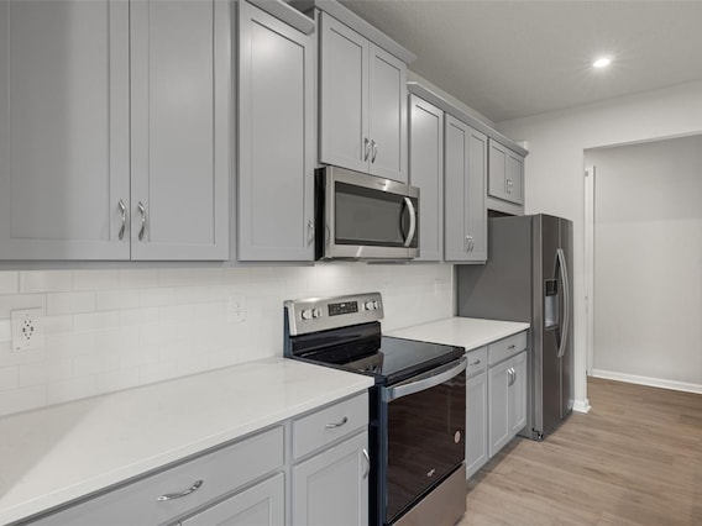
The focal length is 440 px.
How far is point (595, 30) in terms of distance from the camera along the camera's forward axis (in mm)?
2665

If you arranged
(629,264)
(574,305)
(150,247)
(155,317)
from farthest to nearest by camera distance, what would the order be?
(629,264)
(574,305)
(155,317)
(150,247)

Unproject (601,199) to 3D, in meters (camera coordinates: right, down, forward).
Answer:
(2.86, -0.73, 5.11)

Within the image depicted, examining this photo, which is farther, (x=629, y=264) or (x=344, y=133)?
(x=629, y=264)

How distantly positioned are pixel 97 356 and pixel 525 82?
3402mm

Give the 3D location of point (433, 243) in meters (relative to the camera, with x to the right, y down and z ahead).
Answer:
(0.53, -0.12, 2.87)

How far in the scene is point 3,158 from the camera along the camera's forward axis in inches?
42.2

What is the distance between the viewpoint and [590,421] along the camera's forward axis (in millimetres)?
3781

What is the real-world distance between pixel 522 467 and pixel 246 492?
7.53 feet

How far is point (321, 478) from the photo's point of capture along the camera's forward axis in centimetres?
157

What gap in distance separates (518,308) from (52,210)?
316 cm

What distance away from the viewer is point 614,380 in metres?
5.01

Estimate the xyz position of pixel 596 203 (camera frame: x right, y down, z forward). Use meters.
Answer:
(2.83, -0.69, 5.14)

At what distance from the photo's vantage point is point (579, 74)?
10.8ft

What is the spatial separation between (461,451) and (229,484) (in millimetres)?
1463

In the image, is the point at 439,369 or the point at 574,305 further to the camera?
the point at 574,305

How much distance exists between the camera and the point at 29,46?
1.12 m

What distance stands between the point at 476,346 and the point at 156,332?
178cm

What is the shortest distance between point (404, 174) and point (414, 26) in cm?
89

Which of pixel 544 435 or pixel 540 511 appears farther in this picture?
pixel 544 435

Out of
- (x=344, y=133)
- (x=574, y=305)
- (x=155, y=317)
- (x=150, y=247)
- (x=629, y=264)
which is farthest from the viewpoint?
(x=629, y=264)

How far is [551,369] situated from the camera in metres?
3.53

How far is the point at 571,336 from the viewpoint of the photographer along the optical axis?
3.95 meters
